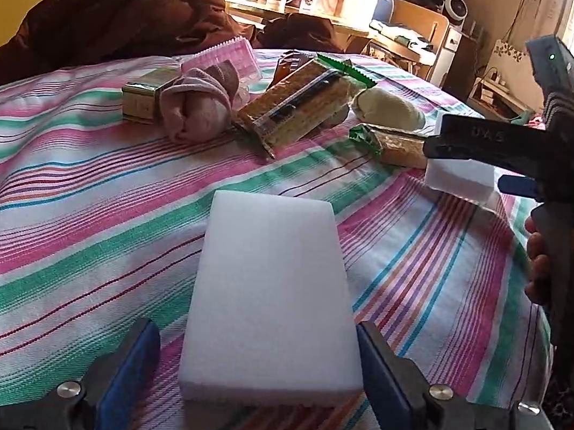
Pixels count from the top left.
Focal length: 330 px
<question>Now find how far the large white sponge block at column 271, row 335 is from the striped cloth at column 41, row 221.</question>
<answer>About 131 mm.</answer>
<question>Verify: width of the large white sponge block at column 271, row 335 > 87 mm?</question>
<answer>nope</answer>
<question>Tell me the distance from the viewpoint to the striped cloth at column 41, row 221.</question>
<answer>147 mm or so.</answer>
